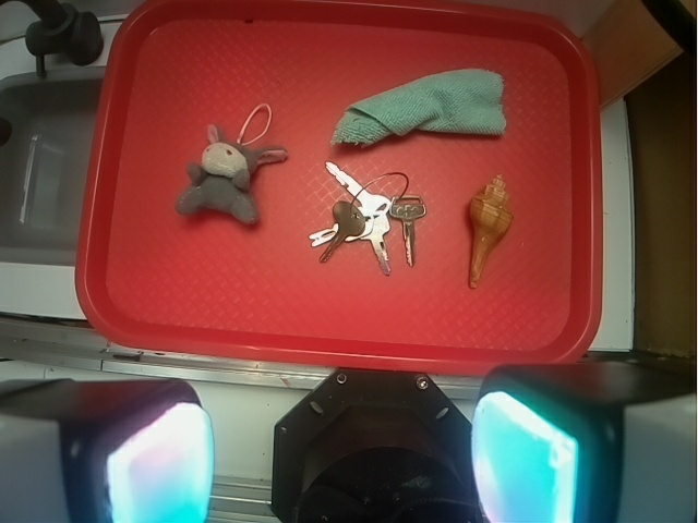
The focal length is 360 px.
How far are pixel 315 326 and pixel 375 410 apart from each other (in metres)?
0.08

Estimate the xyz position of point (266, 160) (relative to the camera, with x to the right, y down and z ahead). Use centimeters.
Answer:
(-5.2, -8.5, 28.7)

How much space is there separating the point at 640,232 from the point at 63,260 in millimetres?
494

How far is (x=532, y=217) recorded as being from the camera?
0.29 meters

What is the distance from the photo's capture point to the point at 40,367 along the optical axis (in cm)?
28.9

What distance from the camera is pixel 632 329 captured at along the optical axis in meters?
0.28

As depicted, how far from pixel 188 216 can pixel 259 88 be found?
123 millimetres

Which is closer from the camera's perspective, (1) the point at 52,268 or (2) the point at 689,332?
(2) the point at 689,332

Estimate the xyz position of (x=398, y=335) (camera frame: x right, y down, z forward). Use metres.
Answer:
(0.053, 0.054, 0.285)

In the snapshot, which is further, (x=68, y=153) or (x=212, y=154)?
(x=68, y=153)

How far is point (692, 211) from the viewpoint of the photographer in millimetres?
239

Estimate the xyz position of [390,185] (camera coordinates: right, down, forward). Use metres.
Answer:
(0.048, -0.066, 0.291)

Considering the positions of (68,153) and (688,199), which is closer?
(688,199)

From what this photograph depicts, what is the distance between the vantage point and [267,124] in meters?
0.29

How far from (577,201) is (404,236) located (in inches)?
5.86

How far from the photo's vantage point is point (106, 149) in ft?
0.94

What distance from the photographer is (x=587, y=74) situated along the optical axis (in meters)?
0.28

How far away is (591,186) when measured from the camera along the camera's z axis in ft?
0.92

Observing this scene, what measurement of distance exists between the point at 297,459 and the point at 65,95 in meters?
0.37

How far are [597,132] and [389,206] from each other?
0.605 ft

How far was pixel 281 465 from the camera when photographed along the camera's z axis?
260mm
